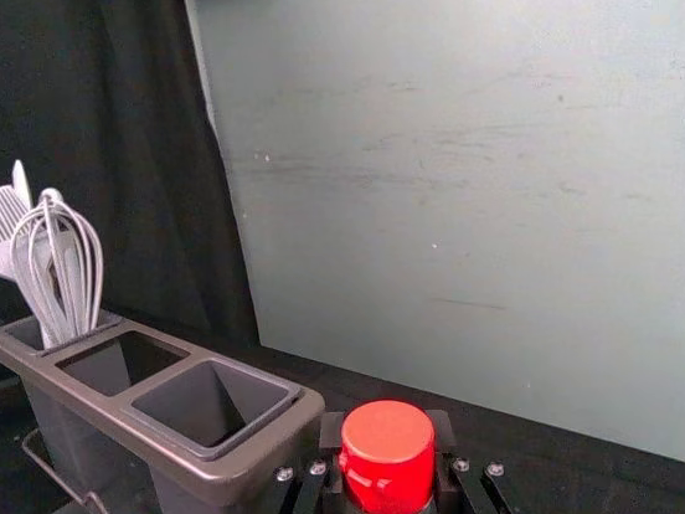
Operator: Quick one: depth of the point at (6, 11)?
(a) 2969 millimetres (b) 1451 millimetres (c) 6073 millimetres (d) 709 millimetres
Robot: d
Operator: Ranking the point at (597, 260) and the point at (138, 144) by distance from the camera, which comes out farther?
(a) the point at (597, 260) (b) the point at (138, 144)
Robot: b
Operator: Estimate the camera's range to the point at (393, 488).
(a) 63 millimetres (b) 245 millimetres (c) 125 millimetres (d) 32 millimetres
Robot: c
